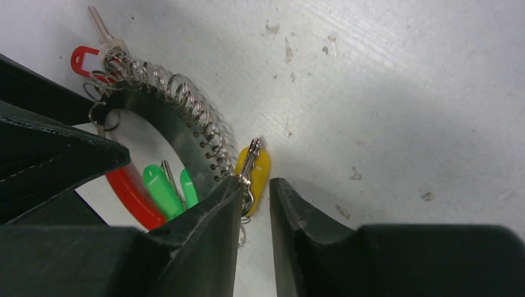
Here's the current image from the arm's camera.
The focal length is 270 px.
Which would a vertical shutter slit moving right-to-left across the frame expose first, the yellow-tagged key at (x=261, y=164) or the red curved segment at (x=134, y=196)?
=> the yellow-tagged key
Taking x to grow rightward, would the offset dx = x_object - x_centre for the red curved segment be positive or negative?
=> negative
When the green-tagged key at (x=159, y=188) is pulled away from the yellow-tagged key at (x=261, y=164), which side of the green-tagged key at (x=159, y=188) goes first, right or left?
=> left
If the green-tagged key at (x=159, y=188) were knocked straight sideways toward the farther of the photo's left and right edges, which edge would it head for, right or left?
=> right
